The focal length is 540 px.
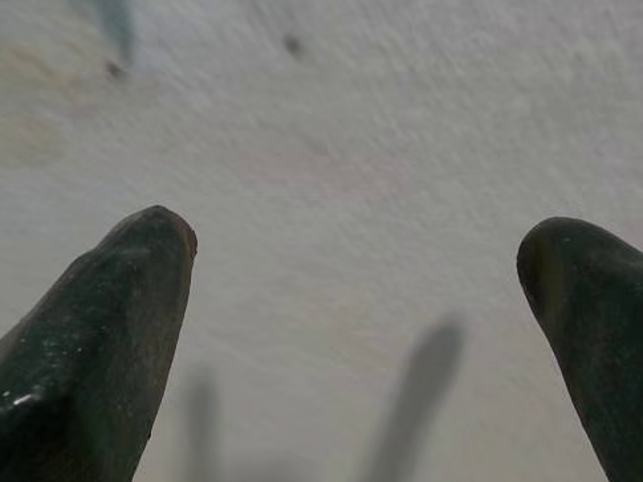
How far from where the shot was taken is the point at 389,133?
12.6cm

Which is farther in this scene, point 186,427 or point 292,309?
point 186,427

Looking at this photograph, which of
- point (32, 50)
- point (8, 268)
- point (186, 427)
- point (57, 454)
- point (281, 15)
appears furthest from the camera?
point (186, 427)

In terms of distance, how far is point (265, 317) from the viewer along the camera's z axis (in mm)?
186

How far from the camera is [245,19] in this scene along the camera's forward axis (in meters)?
0.119

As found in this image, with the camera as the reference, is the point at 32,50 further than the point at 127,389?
Yes

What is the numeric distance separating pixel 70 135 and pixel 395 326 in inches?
4.50

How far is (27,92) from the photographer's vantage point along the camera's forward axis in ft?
0.501

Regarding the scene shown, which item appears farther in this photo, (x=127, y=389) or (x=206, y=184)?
(x=206, y=184)

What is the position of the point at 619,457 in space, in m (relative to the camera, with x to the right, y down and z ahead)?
(0.041, 0.030, 0.074)

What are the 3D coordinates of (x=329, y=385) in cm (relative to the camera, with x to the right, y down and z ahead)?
(0.3, 5.3, 20.0)

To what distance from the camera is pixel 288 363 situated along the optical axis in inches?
7.84

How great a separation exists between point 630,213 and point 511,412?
0.085 meters

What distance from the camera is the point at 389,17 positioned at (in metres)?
0.109

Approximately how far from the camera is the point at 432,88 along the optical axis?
0.379ft

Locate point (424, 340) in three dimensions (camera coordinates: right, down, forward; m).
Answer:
(0.032, 0.031, 0.169)

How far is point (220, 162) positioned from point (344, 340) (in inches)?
2.89

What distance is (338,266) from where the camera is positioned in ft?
0.524

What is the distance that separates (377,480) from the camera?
23.8 cm

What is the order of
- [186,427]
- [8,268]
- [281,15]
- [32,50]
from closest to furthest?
[281,15] < [32,50] < [8,268] < [186,427]

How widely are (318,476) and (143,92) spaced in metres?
0.191

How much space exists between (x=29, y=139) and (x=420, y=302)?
130 mm

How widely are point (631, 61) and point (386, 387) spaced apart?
13.0cm
